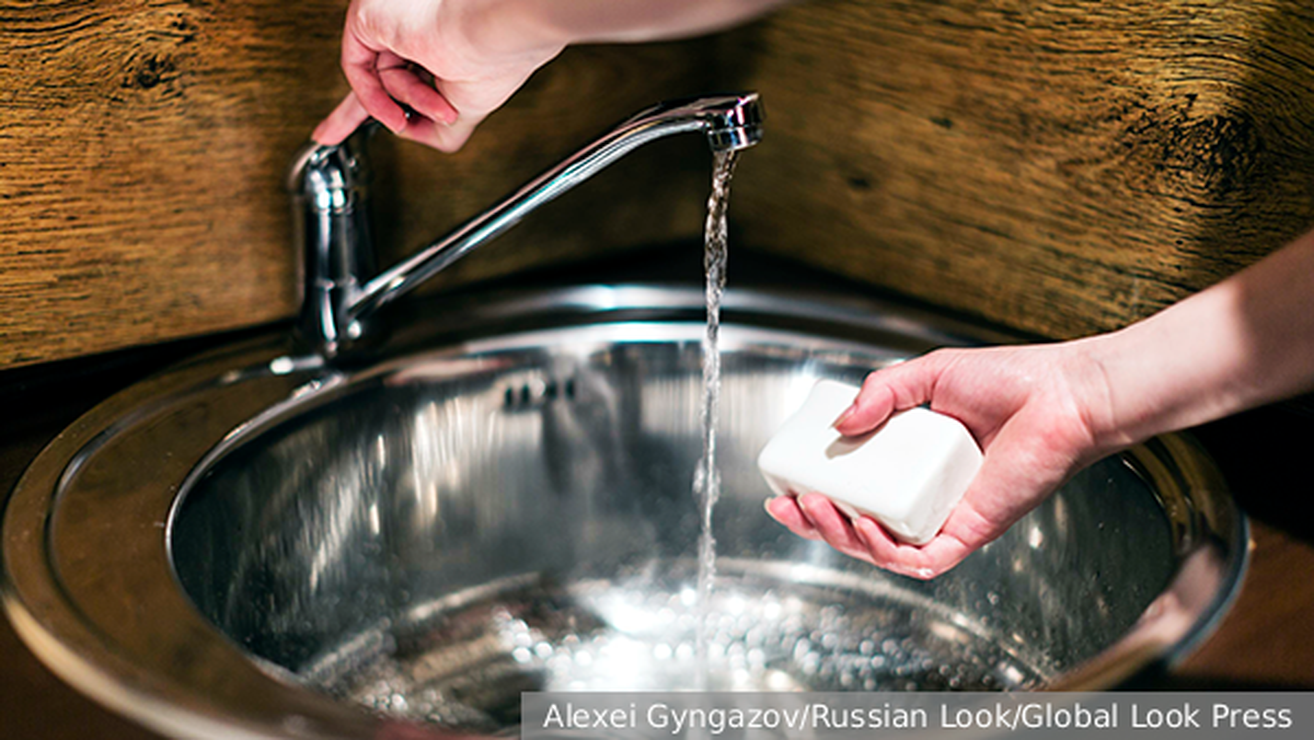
Prompt: How far into the scene is the chrome faucet, counting from the camera in centimeters?
Response: 68 centimetres

